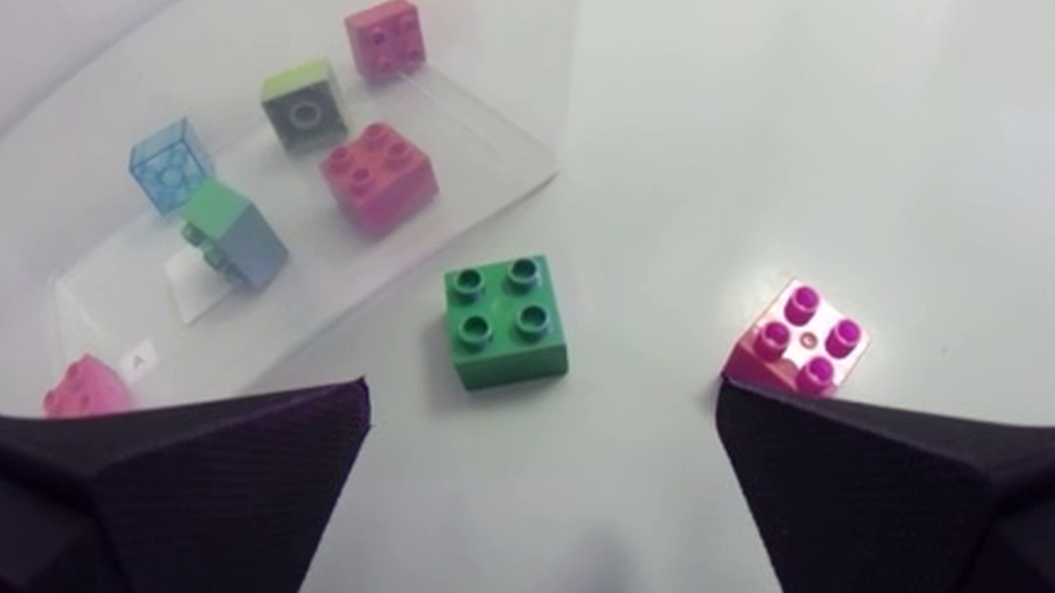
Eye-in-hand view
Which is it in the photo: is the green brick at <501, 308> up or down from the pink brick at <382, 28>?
down
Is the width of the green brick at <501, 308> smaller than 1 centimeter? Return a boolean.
False
